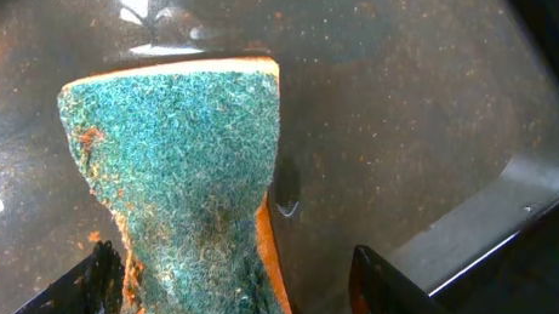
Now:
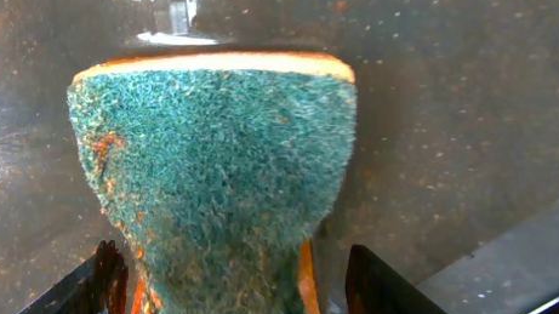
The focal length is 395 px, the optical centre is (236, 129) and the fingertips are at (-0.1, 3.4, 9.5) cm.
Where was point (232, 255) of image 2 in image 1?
[193, 217]
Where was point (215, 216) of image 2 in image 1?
[176, 186]
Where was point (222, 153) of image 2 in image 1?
[178, 136]
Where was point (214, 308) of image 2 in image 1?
[182, 262]
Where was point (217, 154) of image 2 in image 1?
[174, 137]
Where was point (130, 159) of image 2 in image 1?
[108, 146]
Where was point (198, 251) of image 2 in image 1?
[166, 215]
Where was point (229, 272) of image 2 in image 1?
[192, 231]
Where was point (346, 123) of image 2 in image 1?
[271, 106]
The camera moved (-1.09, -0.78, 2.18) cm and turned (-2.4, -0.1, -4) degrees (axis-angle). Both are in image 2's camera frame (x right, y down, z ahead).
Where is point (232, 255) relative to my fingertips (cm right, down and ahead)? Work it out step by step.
In image 1: (193, 217)
Lens distortion: small
Corrected for the turn = (193, 217) rotated by (2.4, 0.1, 4) degrees = (189, 197)
Shift in y = 197 - 255 = -58 px
Pixels from centre = 197 - 129 = 68 px
Depth = (focal length × move down - pixels from centre × move ahead) / shift = (395 × (-0.78) - 68 × 2.18) / (-58) = (-308.1 - 148.24) / (-58) = -456.34 / (-58) = 7.9 cm
Right of the camera = (x - centre x) × depth / focal length = (232 - 236) × 7.9 / 395 = -0.1 cm
Down from the camera = (y - centre y) × depth / focal length = (255 - 129) × 7.9 / 395 = 2.5 cm
From the fingertips = (right, down, depth) - fingertips = (-0.1, 2.5, 7.9) - (-0.1, 3.4, 9.5) = (0.0, -0.9, -1.6) cm
Between the fingers? maybe
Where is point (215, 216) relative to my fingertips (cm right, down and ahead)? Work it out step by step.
In image 1: (176, 186)
Lens distortion: small
Corrected for the turn = (176, 186) rotated by (2.4, 0.1, 4) degrees = (174, 165)
Shift in y = 165 - 216 = -51 px
Pixels from centre = 165 - 129 = 36 px
Depth = (focal length × move down - pixels from centre × move ahead) / shift = (395 × (-0.78) - 36 × 2.18) / (-51) = (-308.1 - 78.48) / (-51) = -386.58 / (-51) = 7.6 cm
Right of the camera = (x - centre x) × depth / focal length = (215 - 236) × 7.6 / 395 = -0.4 cm
Down from the camera = (y - centre y) × depth / focal length = (216 - 129) × 7.6 / 395 = 1.7 cm
From the fingertips = (right, down, depth) - fingertips = (-0.4, 1.7, 7.6) - (-0.1, 3.4, 9.5) = (-0.3, -1.7, -1.9) cm
Between the fingers? no
